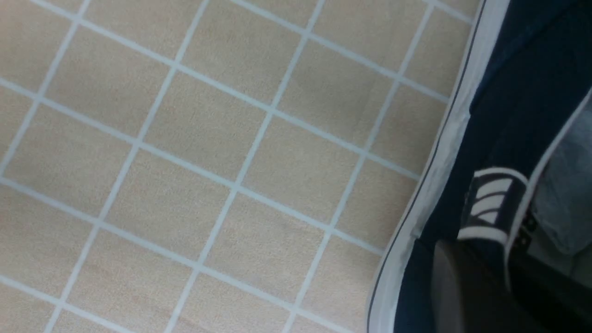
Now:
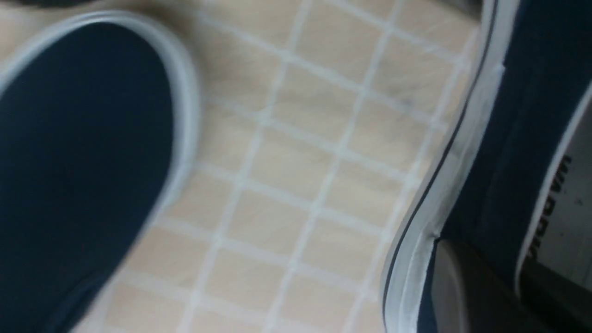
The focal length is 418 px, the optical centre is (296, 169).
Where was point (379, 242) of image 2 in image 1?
out of view
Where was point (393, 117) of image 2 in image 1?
out of view
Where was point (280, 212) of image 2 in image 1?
out of view
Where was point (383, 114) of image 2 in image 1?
out of view
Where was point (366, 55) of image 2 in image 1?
out of view
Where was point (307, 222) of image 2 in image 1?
out of view
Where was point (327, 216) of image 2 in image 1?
out of view
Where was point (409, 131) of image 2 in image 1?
out of view
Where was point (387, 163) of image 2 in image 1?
out of view
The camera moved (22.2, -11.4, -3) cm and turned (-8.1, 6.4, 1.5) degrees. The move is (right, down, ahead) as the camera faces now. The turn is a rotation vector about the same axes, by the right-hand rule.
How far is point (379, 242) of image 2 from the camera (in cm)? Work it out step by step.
Same point in image 1: out of view, so can't triangulate
Estimated depth ≈ 24.5 cm
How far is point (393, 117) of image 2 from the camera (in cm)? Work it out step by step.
Same point in image 1: out of view, so can't triangulate
Estimated depth ≈ 23.6 cm
